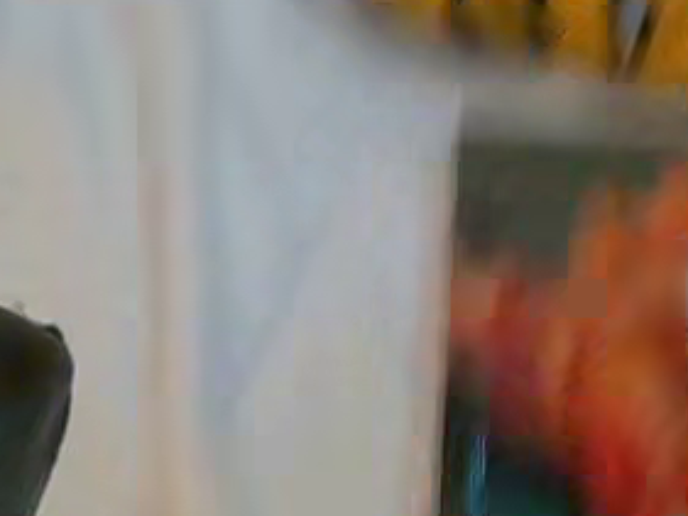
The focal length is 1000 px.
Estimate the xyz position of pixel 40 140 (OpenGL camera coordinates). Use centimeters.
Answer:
(-7.5, 2.9, -23.9)

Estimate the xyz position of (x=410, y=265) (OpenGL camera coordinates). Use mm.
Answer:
(15, -2, -227)

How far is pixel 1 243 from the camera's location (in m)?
0.22

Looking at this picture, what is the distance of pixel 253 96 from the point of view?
0.26 meters

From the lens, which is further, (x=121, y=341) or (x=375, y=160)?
(x=375, y=160)

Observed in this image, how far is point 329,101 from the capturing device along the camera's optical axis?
257 mm

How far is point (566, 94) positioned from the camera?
25.7cm

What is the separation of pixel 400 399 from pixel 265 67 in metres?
0.10

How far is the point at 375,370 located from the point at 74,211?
3.12 inches

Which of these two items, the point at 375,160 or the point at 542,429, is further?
the point at 375,160

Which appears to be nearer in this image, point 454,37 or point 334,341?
point 334,341

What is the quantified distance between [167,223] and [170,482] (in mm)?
65

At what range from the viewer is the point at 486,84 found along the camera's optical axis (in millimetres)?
261

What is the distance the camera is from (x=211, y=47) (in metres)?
0.27

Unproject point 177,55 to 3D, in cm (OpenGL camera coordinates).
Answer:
(-4.5, 5.4, -26.4)

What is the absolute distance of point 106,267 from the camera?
217mm

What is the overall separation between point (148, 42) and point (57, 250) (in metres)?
0.07

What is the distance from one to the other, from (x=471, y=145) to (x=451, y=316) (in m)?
0.05

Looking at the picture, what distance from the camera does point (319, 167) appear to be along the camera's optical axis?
0.797 ft

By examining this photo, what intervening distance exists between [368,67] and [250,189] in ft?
0.17

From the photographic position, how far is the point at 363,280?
0.22m
